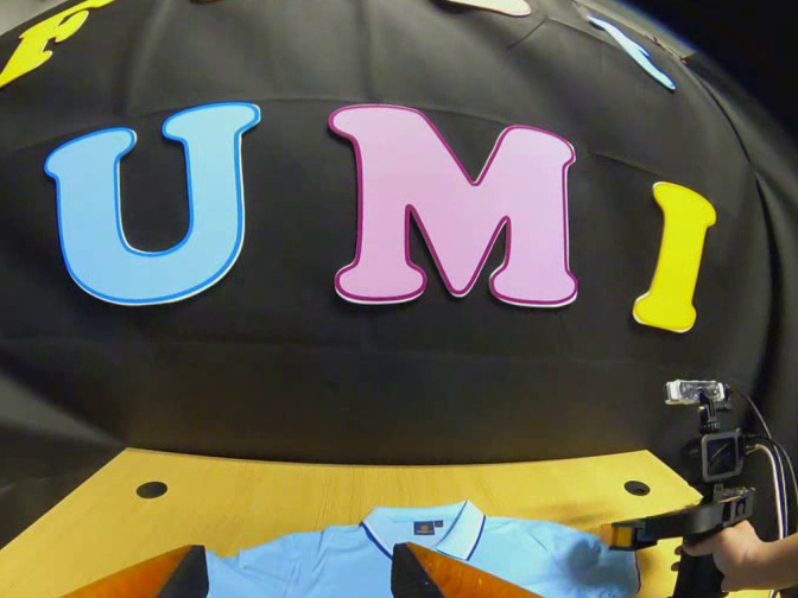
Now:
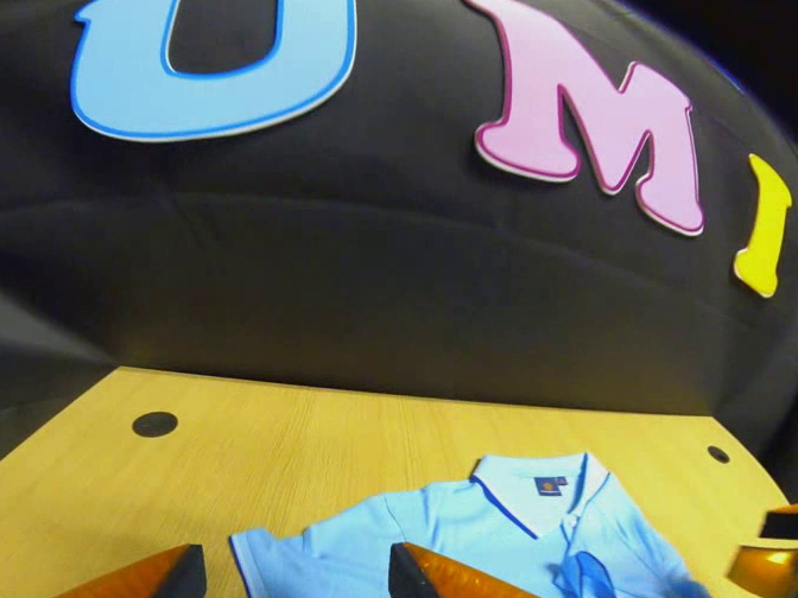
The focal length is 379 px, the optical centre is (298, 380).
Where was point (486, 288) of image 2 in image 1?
[366, 387]
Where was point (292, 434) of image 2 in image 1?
[240, 495]
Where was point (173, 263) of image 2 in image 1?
[153, 382]
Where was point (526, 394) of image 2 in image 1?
[426, 456]
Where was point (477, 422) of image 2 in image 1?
[387, 482]
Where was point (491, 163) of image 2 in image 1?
[348, 300]
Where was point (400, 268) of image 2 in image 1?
[300, 380]
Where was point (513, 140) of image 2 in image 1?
[364, 277]
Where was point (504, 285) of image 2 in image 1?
[380, 383]
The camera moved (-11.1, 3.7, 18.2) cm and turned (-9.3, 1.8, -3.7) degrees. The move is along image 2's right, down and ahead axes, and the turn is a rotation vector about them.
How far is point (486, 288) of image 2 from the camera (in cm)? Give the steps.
Same point in image 1: (366, 387)
Lens distortion: too large to triangulate
Depth by eye ~ 34.5 cm
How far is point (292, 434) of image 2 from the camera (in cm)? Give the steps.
Same point in image 1: (240, 495)
Lens distortion: too large to triangulate
Depth by eye ~ 38.8 cm
